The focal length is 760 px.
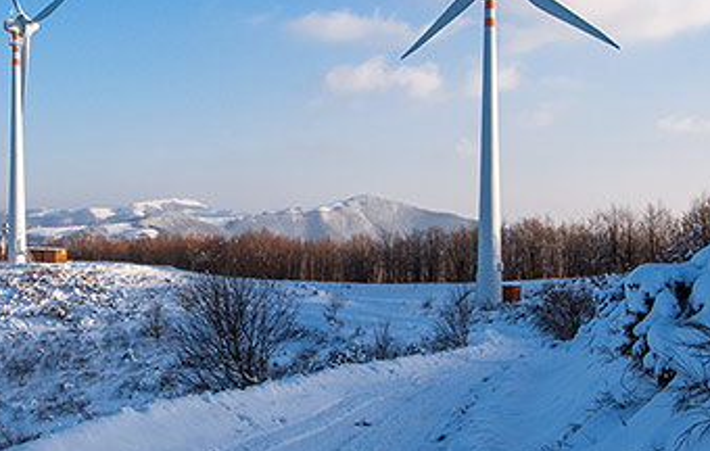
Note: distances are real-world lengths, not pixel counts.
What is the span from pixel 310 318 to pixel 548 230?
88.8 ft

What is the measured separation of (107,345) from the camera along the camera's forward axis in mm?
32717

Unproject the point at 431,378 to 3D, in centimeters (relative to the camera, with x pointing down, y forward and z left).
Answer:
(355, 1791, -167)

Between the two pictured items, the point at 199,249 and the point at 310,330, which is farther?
the point at 199,249

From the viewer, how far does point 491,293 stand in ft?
129

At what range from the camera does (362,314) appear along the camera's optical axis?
124 ft

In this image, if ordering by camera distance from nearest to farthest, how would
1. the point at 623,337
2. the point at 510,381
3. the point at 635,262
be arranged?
1. the point at 623,337
2. the point at 510,381
3. the point at 635,262

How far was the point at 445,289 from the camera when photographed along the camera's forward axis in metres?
45.4

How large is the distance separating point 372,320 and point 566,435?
88.8 feet

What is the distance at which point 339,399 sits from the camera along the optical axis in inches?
584

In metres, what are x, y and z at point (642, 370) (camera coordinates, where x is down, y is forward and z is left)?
(1.58, 8.73, -3.03)

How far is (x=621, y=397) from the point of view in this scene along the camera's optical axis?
8844mm

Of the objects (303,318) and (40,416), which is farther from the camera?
(303,318)

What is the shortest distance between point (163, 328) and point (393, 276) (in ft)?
93.4

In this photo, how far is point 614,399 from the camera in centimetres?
888

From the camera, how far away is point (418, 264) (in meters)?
59.2

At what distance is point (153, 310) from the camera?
3658cm

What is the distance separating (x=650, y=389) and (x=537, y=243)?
4975 cm

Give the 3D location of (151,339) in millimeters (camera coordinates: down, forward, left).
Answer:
(5184, 33373, 9248)

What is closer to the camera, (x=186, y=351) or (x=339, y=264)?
(x=186, y=351)

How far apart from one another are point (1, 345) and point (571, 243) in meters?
39.3

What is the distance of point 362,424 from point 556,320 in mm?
18857

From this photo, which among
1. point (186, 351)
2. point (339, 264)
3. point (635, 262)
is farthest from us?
point (339, 264)
